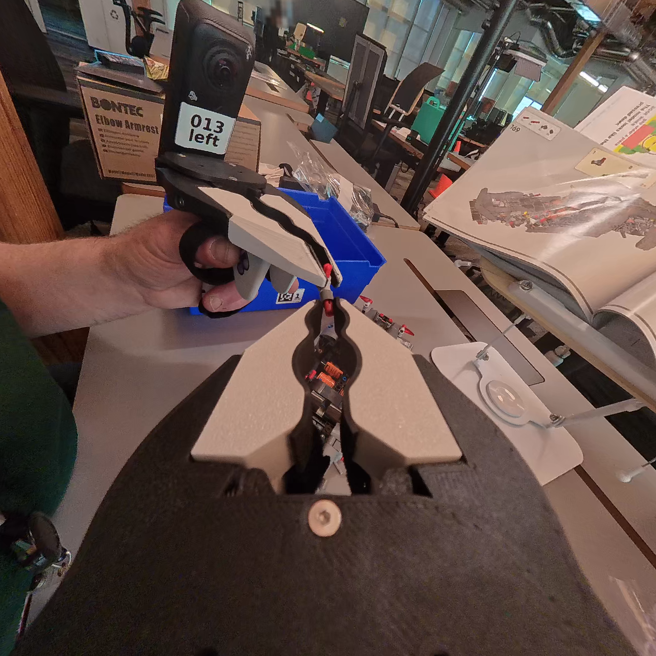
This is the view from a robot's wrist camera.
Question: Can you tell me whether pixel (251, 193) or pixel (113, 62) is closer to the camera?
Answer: pixel (251, 193)

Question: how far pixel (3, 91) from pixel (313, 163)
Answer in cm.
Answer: 48 centimeters

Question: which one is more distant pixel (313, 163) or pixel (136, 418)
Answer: pixel (313, 163)

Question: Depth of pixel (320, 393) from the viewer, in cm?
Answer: 30 centimeters

